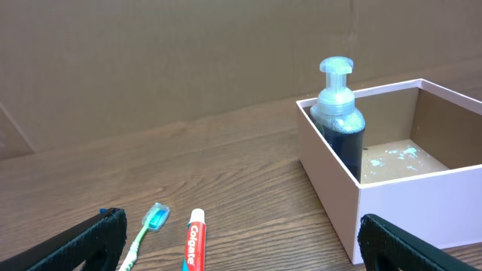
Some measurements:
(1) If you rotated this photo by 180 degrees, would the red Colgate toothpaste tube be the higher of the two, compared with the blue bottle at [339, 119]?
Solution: yes
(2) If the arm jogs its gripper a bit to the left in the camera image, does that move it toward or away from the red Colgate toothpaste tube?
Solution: toward
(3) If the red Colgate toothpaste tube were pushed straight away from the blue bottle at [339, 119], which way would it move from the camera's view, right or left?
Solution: left
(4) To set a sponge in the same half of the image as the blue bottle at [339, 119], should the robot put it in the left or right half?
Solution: right
